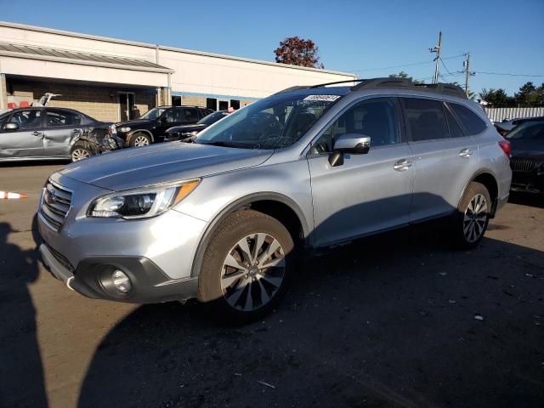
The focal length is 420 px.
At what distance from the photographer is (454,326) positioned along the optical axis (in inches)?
124

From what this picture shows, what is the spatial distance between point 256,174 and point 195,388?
4.71ft

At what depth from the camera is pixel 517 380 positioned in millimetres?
2525

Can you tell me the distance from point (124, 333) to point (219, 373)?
854 millimetres

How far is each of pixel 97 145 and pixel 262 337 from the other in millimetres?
10109

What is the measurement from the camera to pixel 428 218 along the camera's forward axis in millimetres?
4297

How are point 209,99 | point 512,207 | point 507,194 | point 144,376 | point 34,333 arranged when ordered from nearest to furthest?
point 144,376 < point 34,333 < point 507,194 < point 512,207 < point 209,99

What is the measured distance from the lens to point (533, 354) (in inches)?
110

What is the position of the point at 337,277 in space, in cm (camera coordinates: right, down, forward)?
(63, 71, 407)

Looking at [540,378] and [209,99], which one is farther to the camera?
[209,99]

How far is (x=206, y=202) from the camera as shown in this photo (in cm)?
274

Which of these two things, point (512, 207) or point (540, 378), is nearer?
point (540, 378)

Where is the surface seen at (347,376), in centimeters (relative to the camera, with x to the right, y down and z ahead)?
(45, 103, 254)

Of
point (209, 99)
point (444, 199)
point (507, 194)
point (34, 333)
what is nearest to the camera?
point (34, 333)

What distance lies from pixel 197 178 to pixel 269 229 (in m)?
0.65

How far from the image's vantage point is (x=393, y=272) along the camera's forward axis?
4238 millimetres

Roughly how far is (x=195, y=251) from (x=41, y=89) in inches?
844

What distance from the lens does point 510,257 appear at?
474 centimetres

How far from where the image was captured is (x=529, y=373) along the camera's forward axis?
259 cm

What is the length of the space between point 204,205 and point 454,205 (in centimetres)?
302

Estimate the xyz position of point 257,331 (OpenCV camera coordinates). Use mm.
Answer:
(-107, 912, 3031)

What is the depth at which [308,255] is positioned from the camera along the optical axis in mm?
3369

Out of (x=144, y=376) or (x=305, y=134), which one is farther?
(x=305, y=134)
